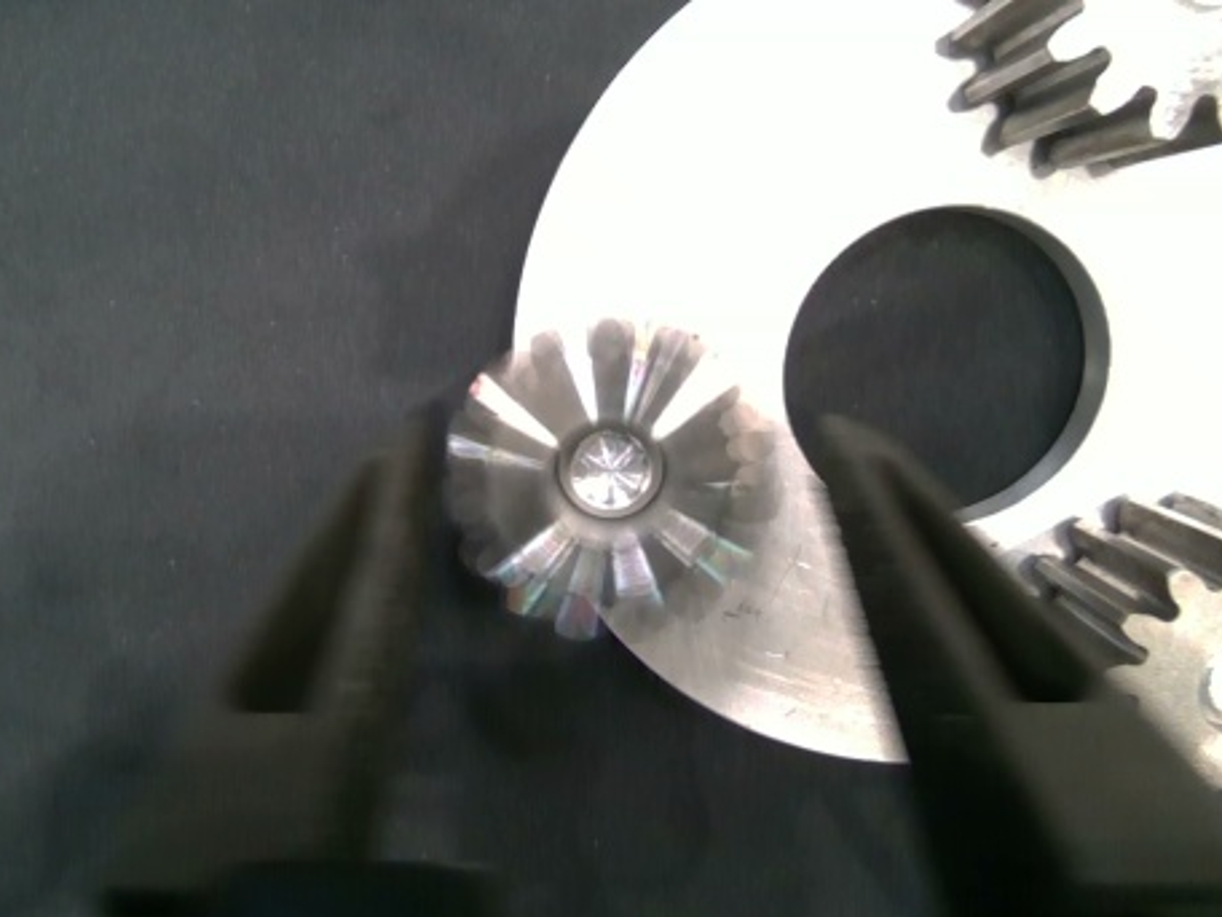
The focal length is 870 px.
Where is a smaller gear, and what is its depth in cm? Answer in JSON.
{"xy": [609, 483], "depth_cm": 12.5}
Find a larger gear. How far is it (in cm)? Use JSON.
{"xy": [1102, 68], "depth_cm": 10.2}
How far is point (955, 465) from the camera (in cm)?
14.6
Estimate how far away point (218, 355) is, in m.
0.15
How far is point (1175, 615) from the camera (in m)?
0.12
